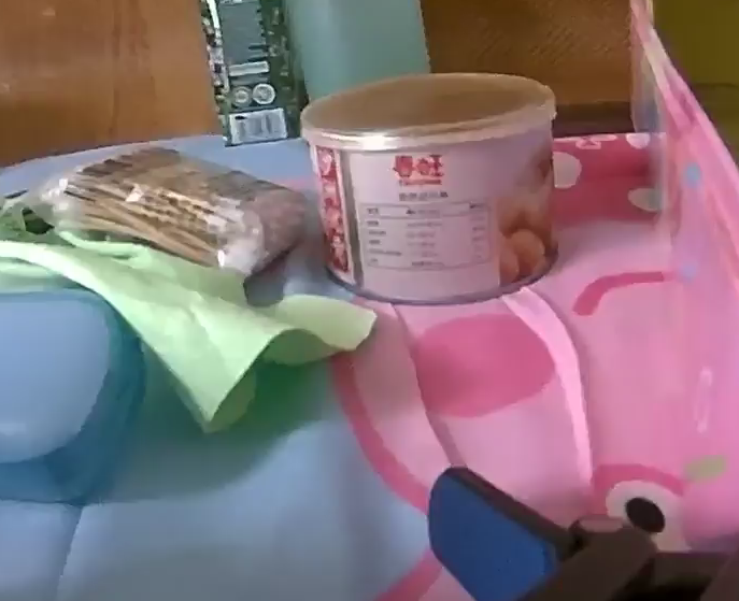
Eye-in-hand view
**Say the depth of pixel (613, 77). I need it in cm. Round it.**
The depth is 48cm.

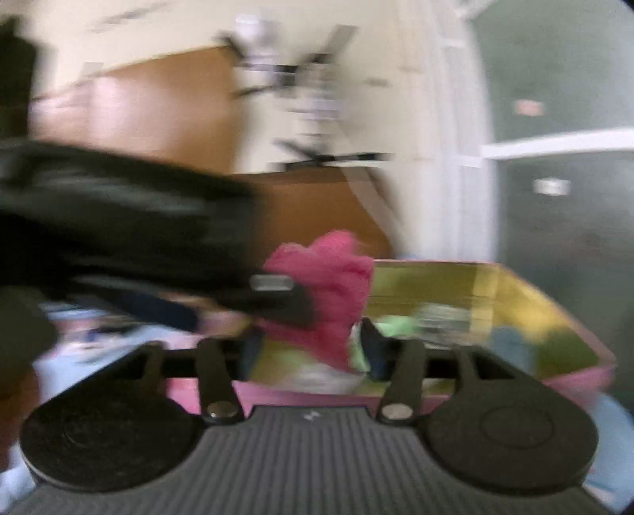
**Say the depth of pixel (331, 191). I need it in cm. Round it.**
The depth is 55cm.

